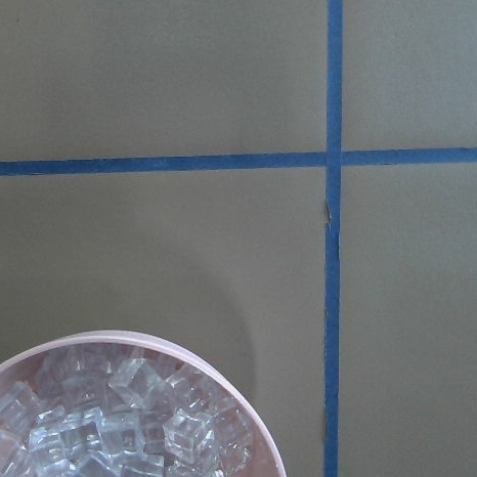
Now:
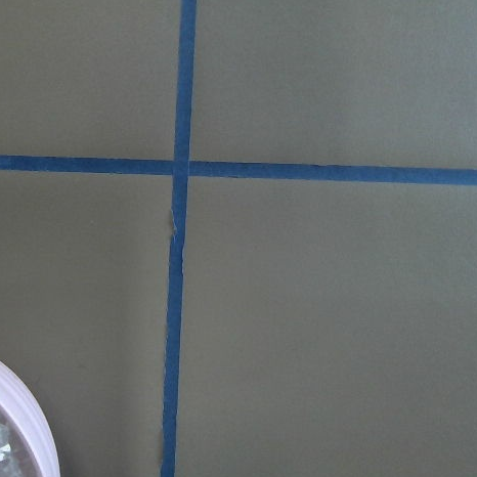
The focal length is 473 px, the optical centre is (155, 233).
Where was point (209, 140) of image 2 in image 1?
[360, 131]
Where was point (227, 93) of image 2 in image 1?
[376, 84]
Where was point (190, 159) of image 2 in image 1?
[343, 149]
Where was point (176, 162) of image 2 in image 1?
[329, 153]
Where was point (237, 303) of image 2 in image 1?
[393, 284]
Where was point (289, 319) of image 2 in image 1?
[443, 296]
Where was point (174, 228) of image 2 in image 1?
[329, 217]
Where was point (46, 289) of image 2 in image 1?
[206, 283]
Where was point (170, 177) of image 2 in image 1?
[323, 168]
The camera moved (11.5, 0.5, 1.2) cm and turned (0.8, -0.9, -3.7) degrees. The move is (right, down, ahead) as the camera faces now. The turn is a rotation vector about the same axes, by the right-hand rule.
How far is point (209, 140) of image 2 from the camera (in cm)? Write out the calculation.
Same point in image 1: (360, 131)
Lens distortion: small
Without the rotation = (360, 131) rotated by (-0.8, 0.9, 3.7) degrees = (374, 151)
Shift in x = 374 - 209 = 165 px
Pixels from centre = 374 - 155 = 219 px
Depth = (focal length × move right - pixels from centre × move ahead) / shift = (473 × 11.5 - 219 × 1.2) / 165 = (5439.5 - 262.8) / 165 = 5176.7 / 165 = 31.4 cm
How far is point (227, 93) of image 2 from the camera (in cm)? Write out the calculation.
Same point in image 1: (376, 84)
Lens distortion: small
Without the rotation = (376, 84) rotated by (-0.8, 0.9, 3.7) degrees = (393, 105)
Shift in x = 393 - 227 = 166 px
Pixels from centre = 393 - 155 = 238 px
Depth = (focal length × move right - pixels from centre × move ahead) / shift = (473 × 11.5 - 238 × 1.2) / 166 = (5439.5 - 285.6) / 166 = 5153.9 / 166 = 31.0 cm
